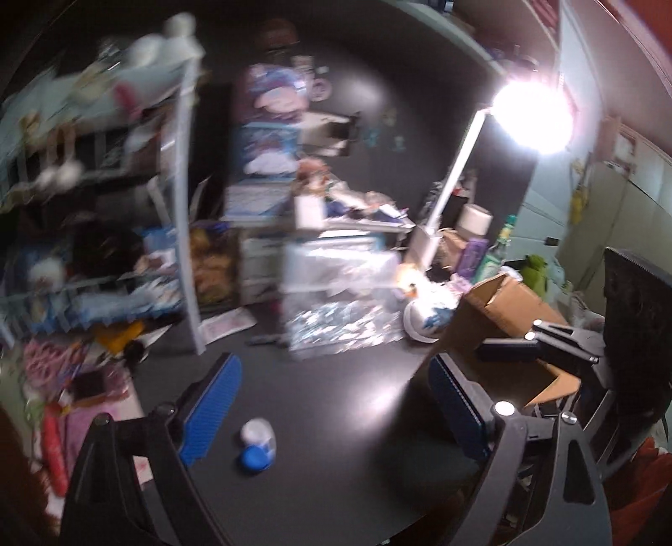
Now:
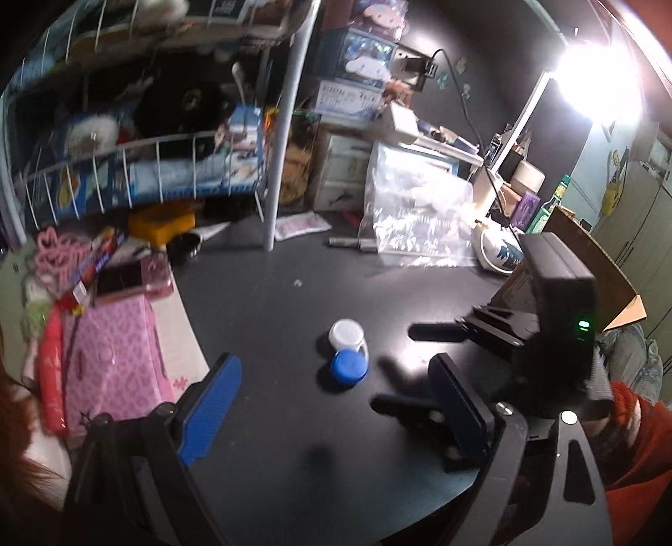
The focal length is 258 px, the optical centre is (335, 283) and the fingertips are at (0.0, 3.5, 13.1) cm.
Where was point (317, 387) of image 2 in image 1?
[232, 472]
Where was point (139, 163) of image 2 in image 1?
[85, 294]
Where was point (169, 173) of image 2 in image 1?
[109, 303]
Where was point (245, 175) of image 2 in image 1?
[167, 298]
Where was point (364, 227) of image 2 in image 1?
[281, 324]
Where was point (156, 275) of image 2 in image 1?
[114, 384]
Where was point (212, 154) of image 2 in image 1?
[137, 287]
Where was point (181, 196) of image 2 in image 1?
[122, 320]
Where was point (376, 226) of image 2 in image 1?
[289, 324]
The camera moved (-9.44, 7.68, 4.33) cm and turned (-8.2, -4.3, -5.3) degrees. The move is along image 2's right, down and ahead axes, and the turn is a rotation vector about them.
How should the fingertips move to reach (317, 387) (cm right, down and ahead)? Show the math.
Match in image 1: (232, 472)
Lens distortion: too large to triangulate
Estimated depth ~ 20.2 cm
Right of the camera ~ -1.5 cm
Down from the camera ~ 8.6 cm
From the fingertips = (right, down, depth) - fingertips = (-1.5, 8.6, 20.2) - (0.0, 3.5, 13.1) = (-1.5, 5.1, 7.1) cm
Between the fingers? no
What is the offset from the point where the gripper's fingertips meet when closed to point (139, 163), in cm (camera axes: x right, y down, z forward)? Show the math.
Match in image 1: (85, 294)
Lens distortion: too large to triangulate
Estimated depth ~ 17.9 cm
Right of the camera ~ -19.4 cm
Down from the camera ~ -11.9 cm
From the fingertips = (right, down, depth) - fingertips = (-19.4, -11.9, 17.9) - (0.0, 3.5, 13.1) = (-19.4, -15.4, 4.8) cm
Between the fingers? no
